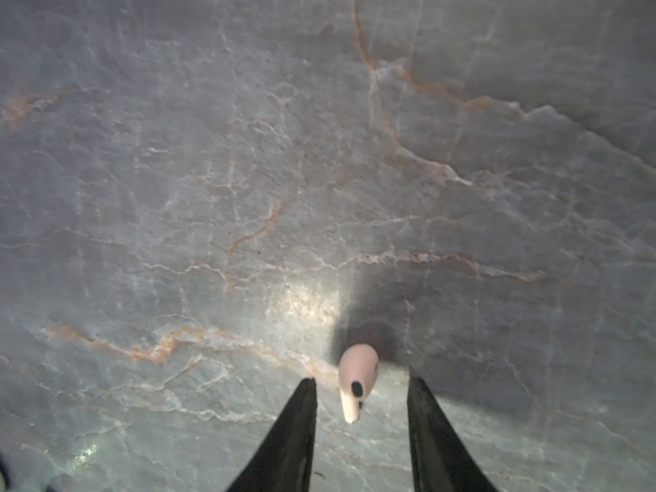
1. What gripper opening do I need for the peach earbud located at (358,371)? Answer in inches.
0.5
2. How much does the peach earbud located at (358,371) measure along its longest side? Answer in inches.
1.1
